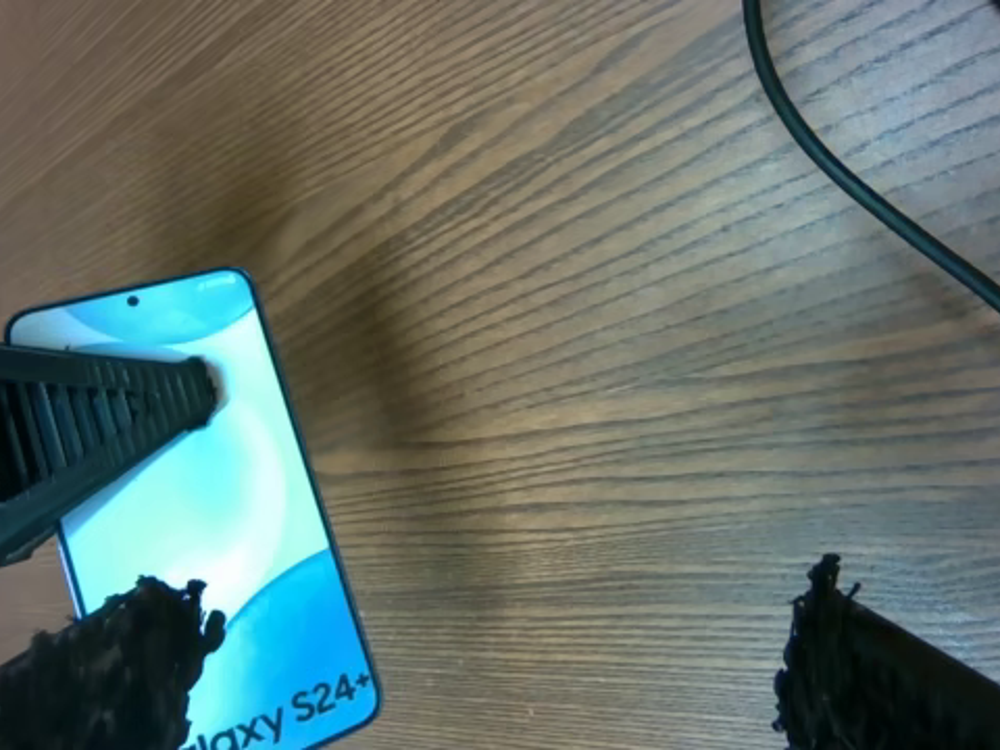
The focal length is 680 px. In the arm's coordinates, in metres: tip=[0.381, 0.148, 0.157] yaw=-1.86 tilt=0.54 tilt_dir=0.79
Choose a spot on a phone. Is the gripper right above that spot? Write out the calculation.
Phone: at (211, 517)
Spot straight below the gripper: (723, 396)
Offset right in the picture ≈ -0.132 m
Offset up in the picture ≈ -0.032 m
Picture right, in the arm's axes = (cos(yaw), sin(yaw)) = (cos(-1.86), sin(-1.86)) = (-0.285, -0.958)
Picture up, in the arm's axes = (-sin(yaw), cos(yaw)) = (0.958, -0.285)
Move = offset right × picture right + offset up × picture up = -0.132 × (-0.285, -0.958) + (-0.032) × (0.958, -0.285) = (0.007, 0.136) m
Goal = tip + move = (0.381, 0.148) + (0.007, 0.136) = (0.388, 0.284) m
Distance to move = √(0.007² + 0.136²) = 0.136 m
Lined up (within 0.02 m)? 0.136 ≥ 0.02, so no
